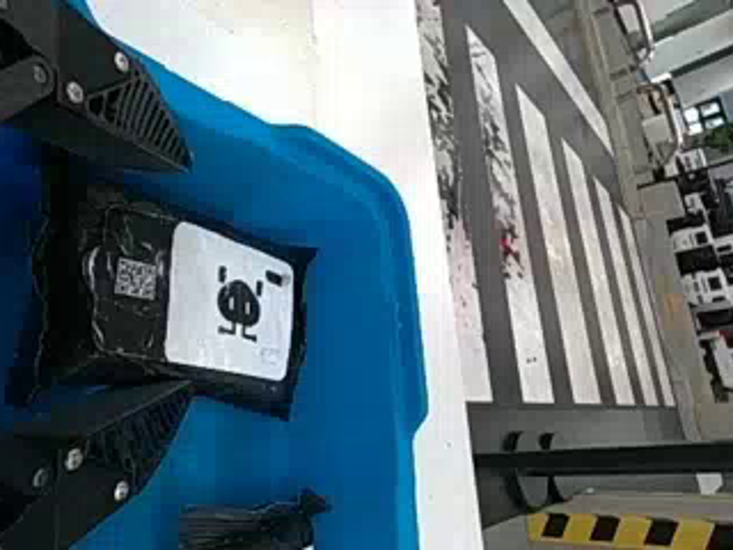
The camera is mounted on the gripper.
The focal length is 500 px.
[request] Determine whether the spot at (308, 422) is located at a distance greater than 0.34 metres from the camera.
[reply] No
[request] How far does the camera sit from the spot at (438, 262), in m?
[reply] The camera is 0.431 metres from the spot at (438, 262).
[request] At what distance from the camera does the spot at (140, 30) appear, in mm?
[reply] Roughly 251 millimetres.
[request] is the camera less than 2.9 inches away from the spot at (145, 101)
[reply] No
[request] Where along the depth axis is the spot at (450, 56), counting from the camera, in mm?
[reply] About 2687 millimetres.
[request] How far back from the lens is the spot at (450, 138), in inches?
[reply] 95.2 inches from the camera.
